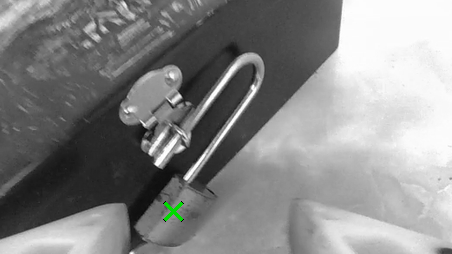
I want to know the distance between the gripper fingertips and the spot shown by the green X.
1.5 inches
